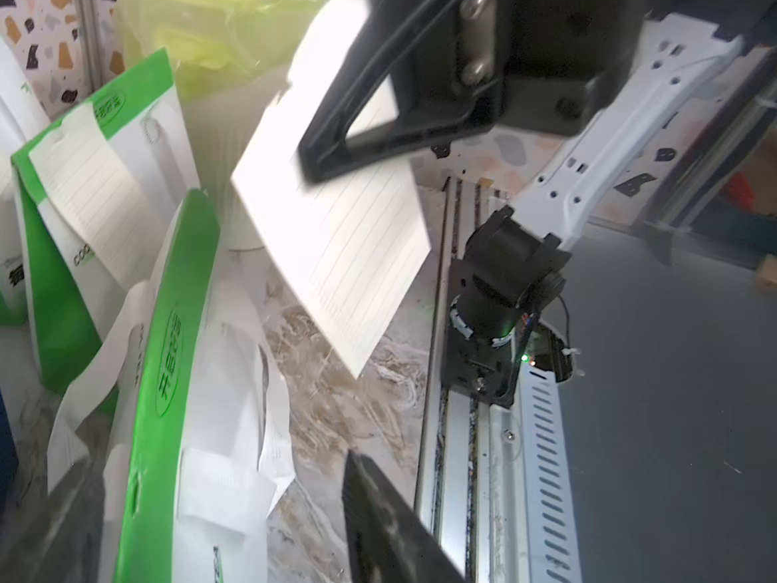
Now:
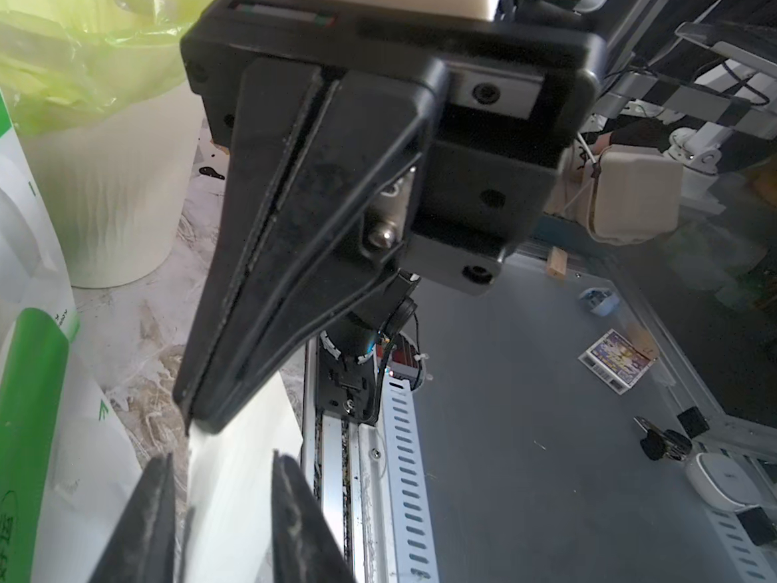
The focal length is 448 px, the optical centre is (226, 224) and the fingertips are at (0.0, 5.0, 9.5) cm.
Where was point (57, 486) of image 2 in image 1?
[210, 322]
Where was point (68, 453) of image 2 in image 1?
[218, 302]
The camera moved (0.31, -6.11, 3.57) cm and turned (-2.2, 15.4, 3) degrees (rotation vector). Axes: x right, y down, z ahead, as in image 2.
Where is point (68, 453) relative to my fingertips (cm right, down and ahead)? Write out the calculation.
In image 1: (218, 302)
Lens distortion: small
Without the rotation = (218, 302) rotated by (2.2, -15.4, -3) degrees = (98, 291)
Shift in y = 291 - 453 = -162 px
Pixels from centre = 291 - 224 = 67 px
Depth = (focal length * move down - pixels from centre * move ahead) / shift = (448 * (-6.11) - 67 * 3.57) / (-162) = (-2737.28 - 239.19) / (-162) = -2976.47 / (-162) = 18.4 cm
Right of the camera ≈ -6.5 cm
Down from the camera ≈ 8.8 cm
Offset = (right, down, depth) - fingertips = (-6.5, 8.8, 18.4) - (0.0, 5.0, 9.5) = (-6.5, 3.8, 8.9) cm
Between the fingers? no
